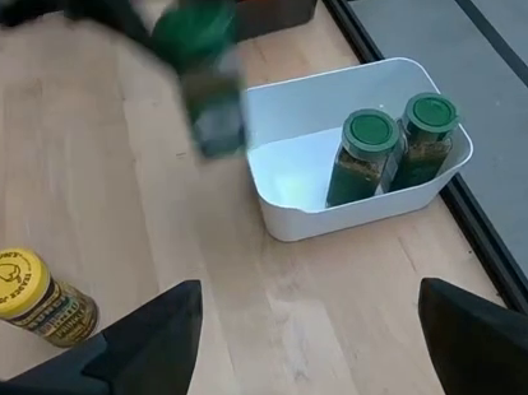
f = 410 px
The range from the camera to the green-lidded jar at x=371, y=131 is 0.33 metres.
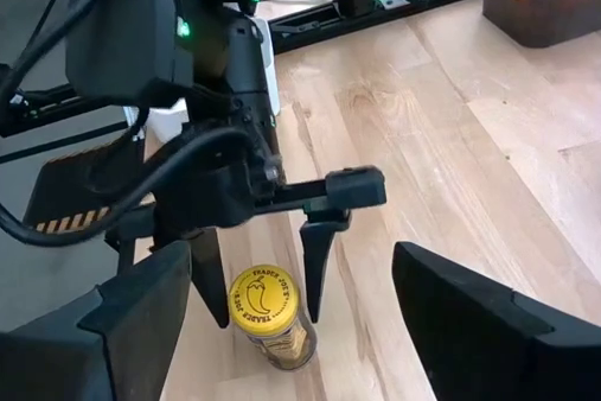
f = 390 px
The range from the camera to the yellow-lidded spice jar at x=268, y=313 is 0.25 metres.
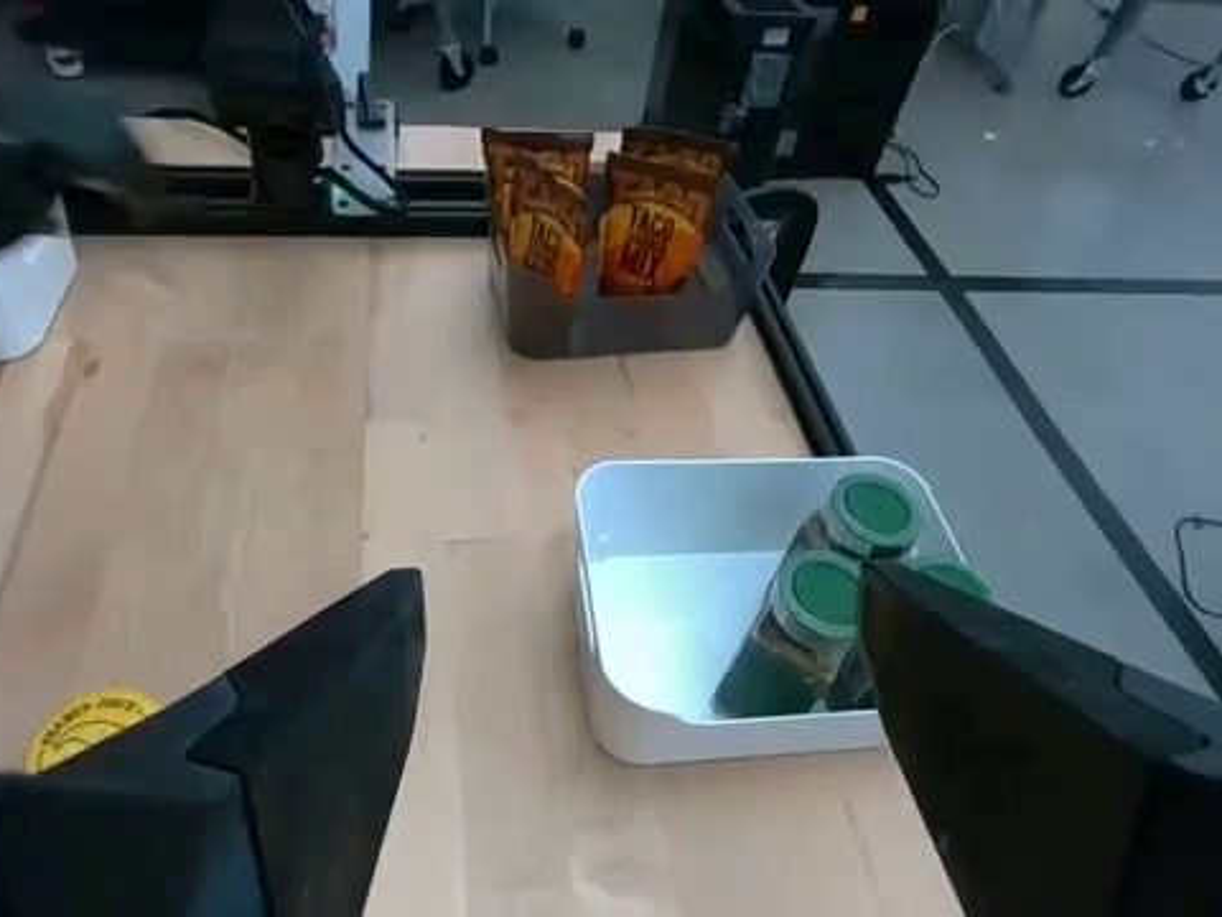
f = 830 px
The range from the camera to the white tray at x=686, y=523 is 0.47 metres.
